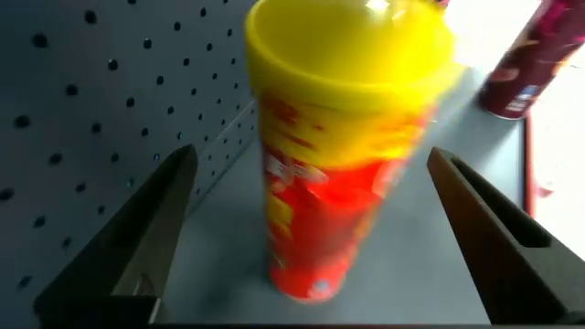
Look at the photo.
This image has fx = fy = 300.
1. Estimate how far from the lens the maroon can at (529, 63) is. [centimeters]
about 33.3 centimeters
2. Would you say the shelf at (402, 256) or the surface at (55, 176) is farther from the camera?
the shelf at (402, 256)
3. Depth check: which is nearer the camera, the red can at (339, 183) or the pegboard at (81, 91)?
the red can
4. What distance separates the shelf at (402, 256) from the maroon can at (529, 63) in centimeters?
about 27.0 centimeters
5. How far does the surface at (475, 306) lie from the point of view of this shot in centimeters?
about 23.3 centimeters
